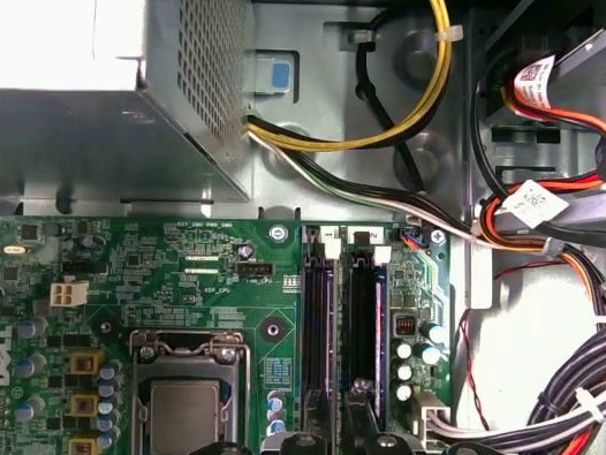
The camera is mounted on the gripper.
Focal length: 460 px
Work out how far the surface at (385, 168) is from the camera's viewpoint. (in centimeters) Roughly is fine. 22 centimeters
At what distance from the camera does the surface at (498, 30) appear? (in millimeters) 202 millimeters
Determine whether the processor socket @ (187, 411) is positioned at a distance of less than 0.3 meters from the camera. yes
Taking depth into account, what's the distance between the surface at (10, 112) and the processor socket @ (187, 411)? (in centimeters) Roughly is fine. 15 centimeters
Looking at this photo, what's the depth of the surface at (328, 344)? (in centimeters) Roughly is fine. 20 centimeters
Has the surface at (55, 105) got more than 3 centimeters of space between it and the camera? yes
